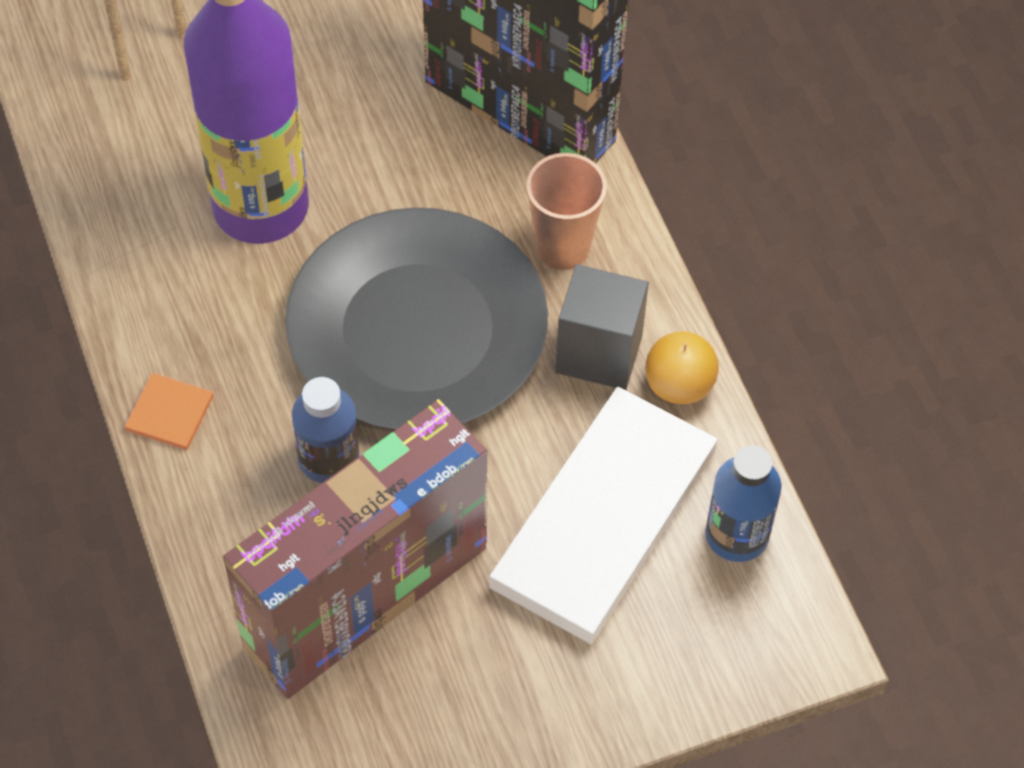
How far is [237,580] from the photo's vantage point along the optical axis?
171.8 cm

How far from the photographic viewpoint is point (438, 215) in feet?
6.72

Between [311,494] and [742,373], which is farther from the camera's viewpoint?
[742,373]

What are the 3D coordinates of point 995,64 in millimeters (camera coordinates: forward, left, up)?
(3172, -669, 442)

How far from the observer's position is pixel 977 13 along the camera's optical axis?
10.555ft

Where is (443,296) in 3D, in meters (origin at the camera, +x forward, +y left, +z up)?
(2.025, 0.061, 0.077)

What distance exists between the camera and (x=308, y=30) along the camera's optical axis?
217.8 centimetres

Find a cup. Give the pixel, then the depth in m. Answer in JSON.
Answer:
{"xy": [565, 208], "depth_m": 2.045}

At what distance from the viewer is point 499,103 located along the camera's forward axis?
209.1cm

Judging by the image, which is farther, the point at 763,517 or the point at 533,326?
the point at 533,326

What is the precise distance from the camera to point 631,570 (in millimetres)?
1870

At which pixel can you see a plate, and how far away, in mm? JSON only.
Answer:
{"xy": [418, 315], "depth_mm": 2014}

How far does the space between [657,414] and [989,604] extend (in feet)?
3.15

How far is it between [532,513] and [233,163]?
1.290 ft

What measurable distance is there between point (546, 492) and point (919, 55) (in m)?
1.49

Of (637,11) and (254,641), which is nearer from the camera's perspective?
(254,641)

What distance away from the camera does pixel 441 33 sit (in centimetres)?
206.6

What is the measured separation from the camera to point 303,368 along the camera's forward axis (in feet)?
6.44

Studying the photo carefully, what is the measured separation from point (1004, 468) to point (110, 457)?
1111mm
